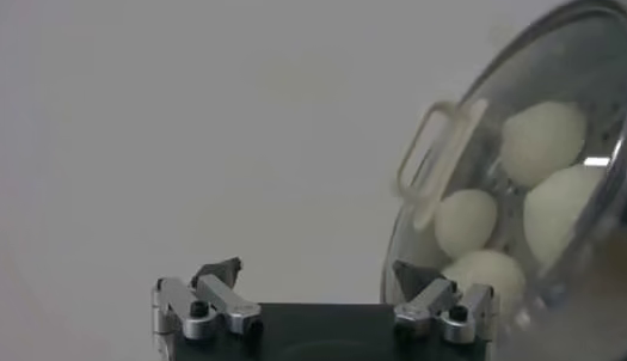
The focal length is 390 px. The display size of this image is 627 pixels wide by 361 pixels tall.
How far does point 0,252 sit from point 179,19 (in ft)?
1.557

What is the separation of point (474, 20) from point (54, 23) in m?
0.687

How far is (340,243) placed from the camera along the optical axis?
65.3 centimetres

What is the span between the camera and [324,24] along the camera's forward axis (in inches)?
25.30

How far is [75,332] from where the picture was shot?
2.024 ft

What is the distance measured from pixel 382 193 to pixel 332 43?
261 mm

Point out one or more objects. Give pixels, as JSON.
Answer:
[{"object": "lid", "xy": [625, 92]}, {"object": "baozi", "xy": [542, 140]}]

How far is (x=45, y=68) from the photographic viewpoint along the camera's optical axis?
0.609 metres

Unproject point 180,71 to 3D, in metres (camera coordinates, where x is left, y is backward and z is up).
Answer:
(0.220, -0.639, 0.181)

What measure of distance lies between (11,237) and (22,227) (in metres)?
0.022

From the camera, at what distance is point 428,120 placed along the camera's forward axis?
66.5cm

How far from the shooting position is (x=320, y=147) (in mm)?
657

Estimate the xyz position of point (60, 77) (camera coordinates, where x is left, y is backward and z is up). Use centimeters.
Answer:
(40.8, -61.2, 16.6)

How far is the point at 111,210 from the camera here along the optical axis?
63.2 cm

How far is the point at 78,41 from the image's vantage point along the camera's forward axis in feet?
2.006
